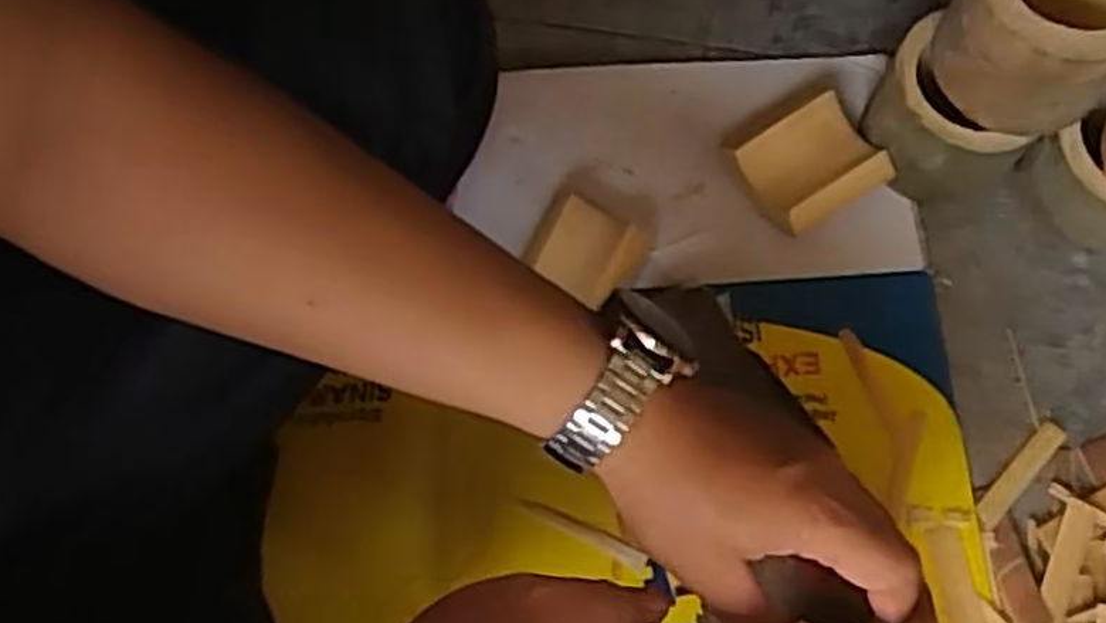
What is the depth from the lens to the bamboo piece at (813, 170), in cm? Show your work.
Edge pixels: (755, 202), (861, 136)
Real size across the view ~ 7.3 cm
Apparent size = sqrt((861 - 755)**2 + (202 - 136)**2) = 125 px
Focal length ~ 1020 px
Distance from the camera = focal length * real size / apparent size = 1020 * 7.3 / 125 = 59.6 cm
